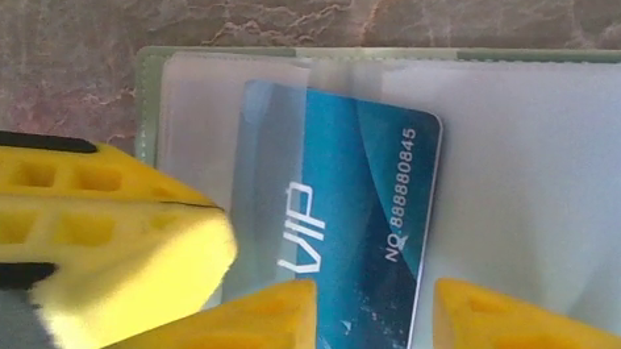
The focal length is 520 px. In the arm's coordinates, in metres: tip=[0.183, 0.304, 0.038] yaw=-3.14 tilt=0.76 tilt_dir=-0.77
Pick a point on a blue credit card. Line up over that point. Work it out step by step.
Blue credit card: pixel (333, 181)
Spot straight below the gripper: (421, 282)
Gap right in the picture ≈ -0.023 m
Gap up in the picture ≈ 0.020 m
Picture right, in the arm's axes = (cos(yaw), sin(yaw)) = (cos(-3.14), sin(-3.14)) = (-1.000, -0.002)
Picture up, in the arm's axes = (-sin(yaw), cos(yaw)) = (0.002, -1.000)
Move = gap right · picture right + gap up · picture up = -0.023 · (-1.000, -0.002) + 0.020 · (0.002, -1.000) = (0.023, -0.020) m
Goal = tip + move = (0.183, 0.304) + (0.023, -0.020) = (0.206, 0.284) m
Length of the move = √(0.023² + (-0.020)²) = 0.030 m
Lined up before the move (within 0.02 m)? 0.030 ≥ 0.02, so no
